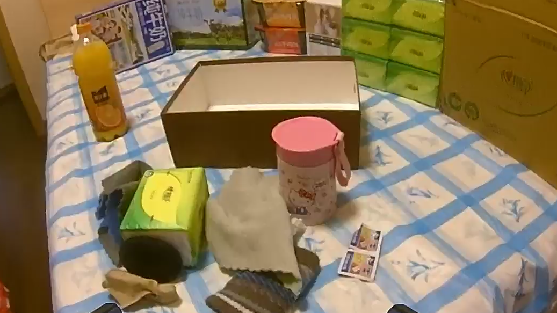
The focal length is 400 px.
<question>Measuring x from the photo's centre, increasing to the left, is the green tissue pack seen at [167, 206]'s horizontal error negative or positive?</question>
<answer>positive</answer>
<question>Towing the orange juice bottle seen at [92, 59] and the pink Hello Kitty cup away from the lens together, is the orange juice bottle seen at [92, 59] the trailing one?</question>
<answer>no</answer>
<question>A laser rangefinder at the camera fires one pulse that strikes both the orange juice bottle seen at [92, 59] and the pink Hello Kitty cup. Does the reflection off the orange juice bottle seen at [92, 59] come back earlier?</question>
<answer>no</answer>
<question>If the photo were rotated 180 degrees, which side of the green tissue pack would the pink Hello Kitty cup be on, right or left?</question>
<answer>left</answer>
